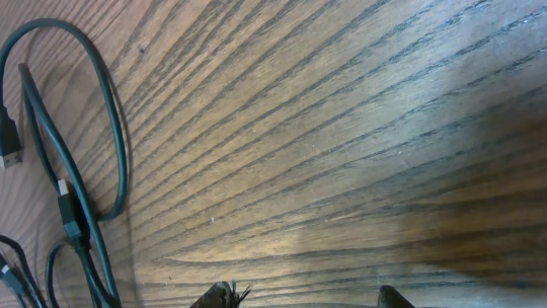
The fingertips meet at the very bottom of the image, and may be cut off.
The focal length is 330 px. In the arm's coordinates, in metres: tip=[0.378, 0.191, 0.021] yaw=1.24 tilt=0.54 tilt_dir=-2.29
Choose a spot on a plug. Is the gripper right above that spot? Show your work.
Plug: at (5, 138)
Going straight down, the gripper lands at: (349, 259)
Error right in the image ≈ -0.265 m
Error up in the image ≈ 0.030 m
Image right, in the arm's axes = (cos(yaw), sin(yaw)) = (cos(1.24), sin(1.24)) = (0.325, 0.946)
Image up, in the arm's axes = (-sin(yaw), cos(yaw)) = (-0.946, 0.325)
Move = error right × image right + error up × image up = -0.265 × (0.325, 0.946) + 0.030 × (-0.946, 0.325) = (-0.115, -0.241) m
Target = tip + move = (0.378, 0.191) + (-0.115, -0.241) = (0.263, -0.050) m
Length of the move = √((-0.115)² + (-0.241)²) = 0.267 m
Lined up (within 0.02 m)? 0.267 ≥ 0.02, so no
